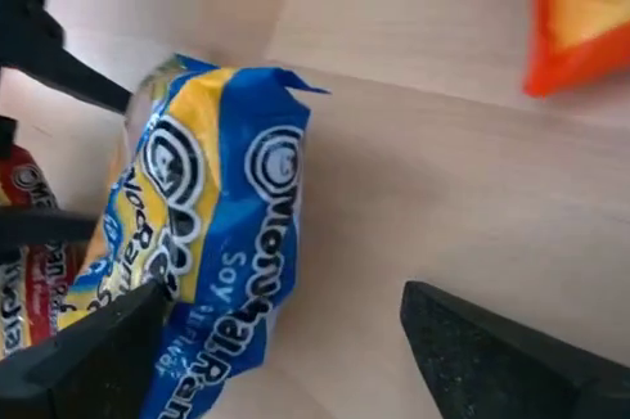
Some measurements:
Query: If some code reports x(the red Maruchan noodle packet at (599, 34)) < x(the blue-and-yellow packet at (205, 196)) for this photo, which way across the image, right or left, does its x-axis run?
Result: left
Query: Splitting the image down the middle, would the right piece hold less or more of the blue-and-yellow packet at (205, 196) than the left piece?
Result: less
